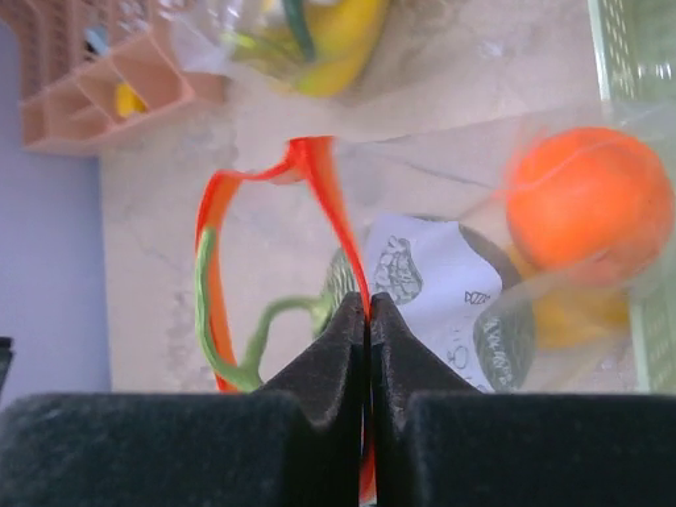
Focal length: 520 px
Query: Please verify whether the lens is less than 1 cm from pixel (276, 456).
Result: nope
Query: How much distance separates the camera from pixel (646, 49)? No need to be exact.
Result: 33 cm
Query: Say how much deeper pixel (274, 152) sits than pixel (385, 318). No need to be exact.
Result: 44 cm
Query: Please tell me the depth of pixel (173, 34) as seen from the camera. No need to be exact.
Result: 39 cm
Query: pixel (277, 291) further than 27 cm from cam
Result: yep
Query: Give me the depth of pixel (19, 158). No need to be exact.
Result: 75 cm
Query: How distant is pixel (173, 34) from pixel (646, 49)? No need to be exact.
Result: 34 cm
